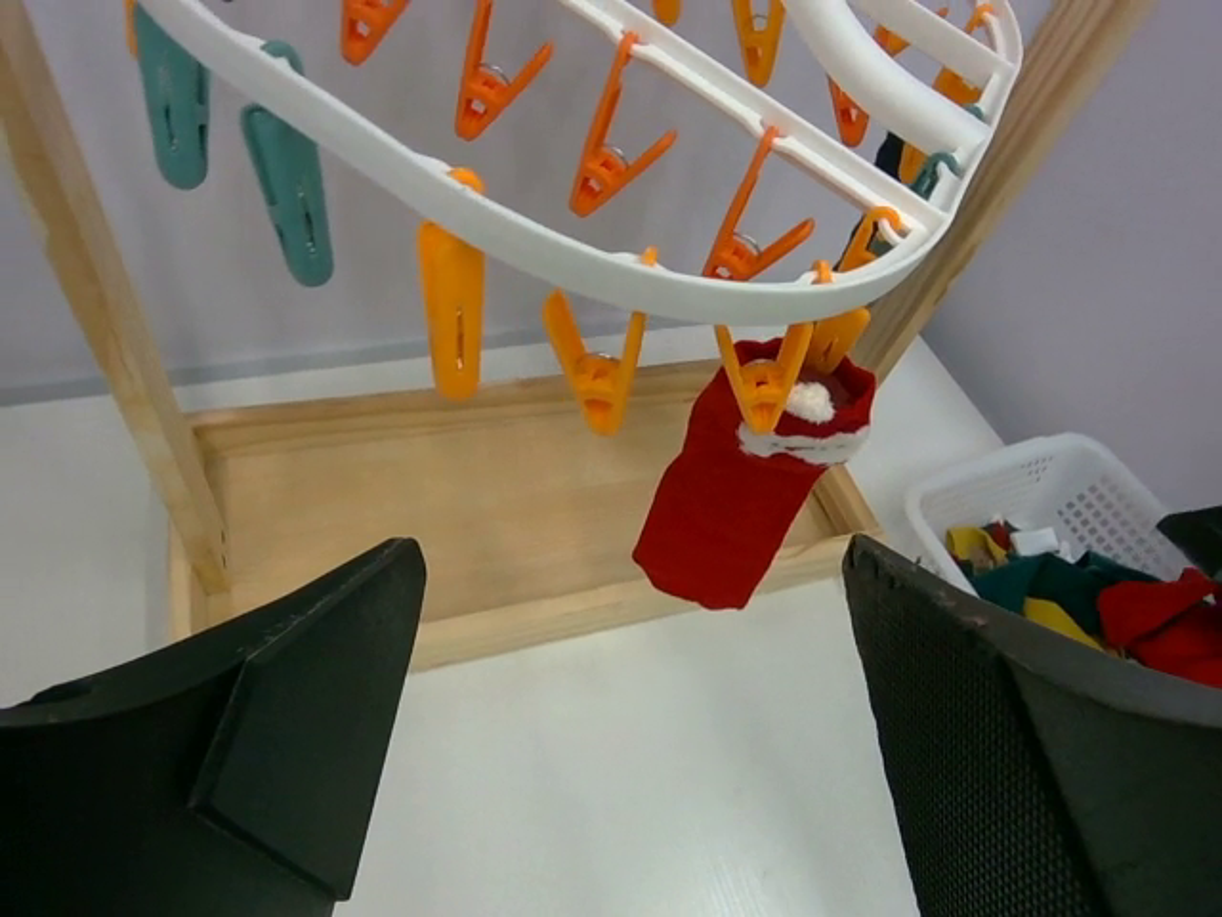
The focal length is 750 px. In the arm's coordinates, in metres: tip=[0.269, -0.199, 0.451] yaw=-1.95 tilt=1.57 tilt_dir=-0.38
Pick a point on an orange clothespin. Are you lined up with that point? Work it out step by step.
Orange clothespin: at (764, 381)
Where the gripper would land if it went straight down: (483, 914)
Error right in the image ~ 0.063 m
Error up in the image ~ 0.115 m
Image right, in the arm's axes = (cos(yaw), sin(yaw)) = (cos(-1.95), sin(-1.95)) = (-0.370, -0.929)
Image up, in the arm's axes = (-sin(yaw), cos(yaw)) = (0.929, -0.370)
Move = error right * image right + error up * image up = 0.063 * (-0.370, -0.929) + 0.115 * (0.929, -0.370) = (0.084, -0.101) m
New position = tip + move = (0.269, -0.199) + (0.084, -0.101) = (0.353, -0.300) m
Length of the move = sqrt(0.084**2 + (-0.101)**2) = 0.131 m
Lined up (within 0.02 m)? 0.131 >= 0.02, so no
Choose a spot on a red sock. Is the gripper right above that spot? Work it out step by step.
Red sock: at (736, 505)
Where the gripper would land if it went straight down: (483, 914)
Error right in the image ~ 0.096 m
Error up in the image ~ 0.153 m
Image right, in the arm's axes = (cos(yaw), sin(yaw)) = (cos(-1.95), sin(-1.95)) = (-0.370, -0.929)
Image up, in the arm's axes = (-sin(yaw), cos(yaw)) = (0.929, -0.370)
Move = error right * image right + error up * image up = 0.096 * (-0.370, -0.929) + 0.153 * (0.929, -0.370) = (0.107, -0.146) m
New position = tip + move = (0.269, -0.199) + (0.107, -0.146) = (0.376, -0.345) m
Length of the move = sqrt(0.107**2 + (-0.146)**2) = 0.181 m
Lined up (within 0.02 m)? 0.181 >= 0.02, so no
